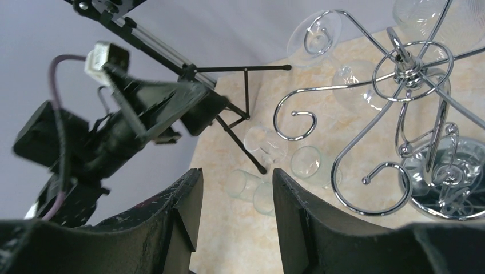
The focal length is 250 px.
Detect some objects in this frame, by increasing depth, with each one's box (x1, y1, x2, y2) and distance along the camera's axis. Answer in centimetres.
- clear wine glass: [287, 10, 386, 115]; 27.1 cm
- metal wine glass rack: [273, 0, 485, 220]; 40.1 cm
- black tripod: [65, 0, 292, 174]; 61.7 cm
- clear drinking glass: [253, 182, 275, 216]; 64.6 cm
- clear drinking glass: [225, 170, 263, 202]; 70.5 cm

